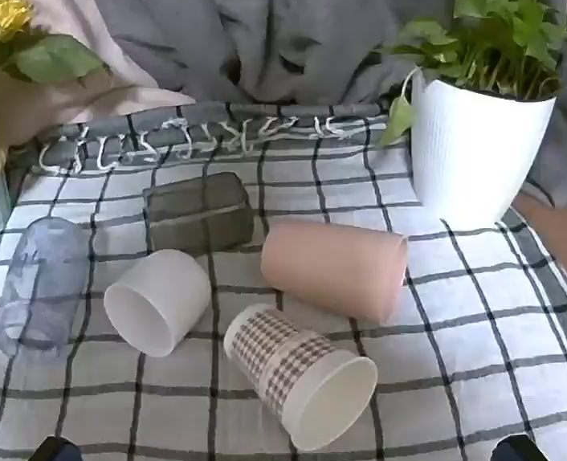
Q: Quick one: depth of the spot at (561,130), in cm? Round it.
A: 49
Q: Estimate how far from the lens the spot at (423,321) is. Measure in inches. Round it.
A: 15
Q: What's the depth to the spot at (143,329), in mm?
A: 361
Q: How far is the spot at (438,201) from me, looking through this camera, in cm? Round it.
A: 48
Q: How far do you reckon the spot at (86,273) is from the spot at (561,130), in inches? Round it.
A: 21
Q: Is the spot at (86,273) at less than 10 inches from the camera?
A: no
